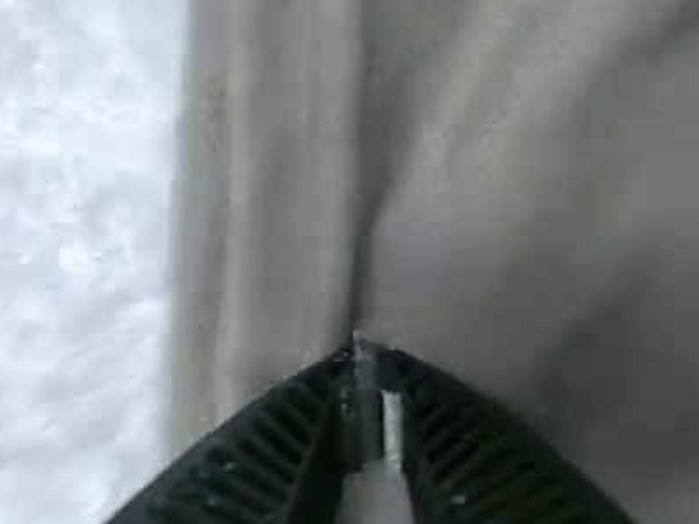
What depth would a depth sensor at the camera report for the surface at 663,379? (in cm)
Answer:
roughly 11.8 cm
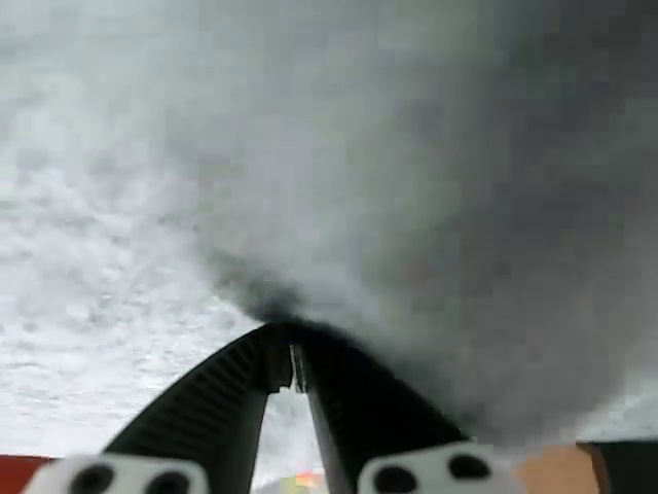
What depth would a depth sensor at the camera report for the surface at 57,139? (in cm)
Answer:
roughly 7.2 cm
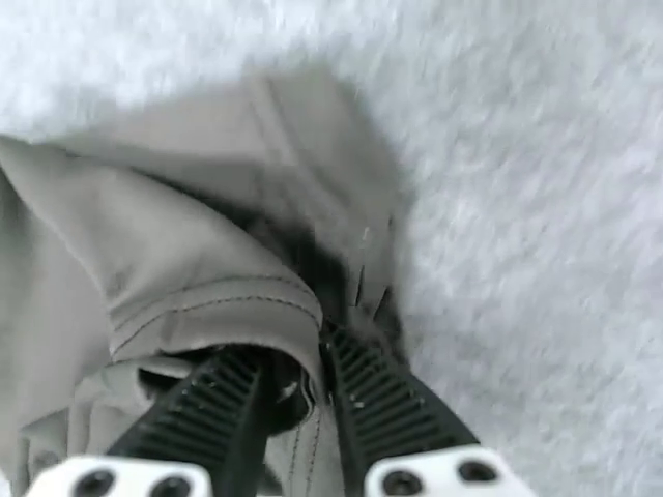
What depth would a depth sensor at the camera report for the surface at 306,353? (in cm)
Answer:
roughly 11.1 cm
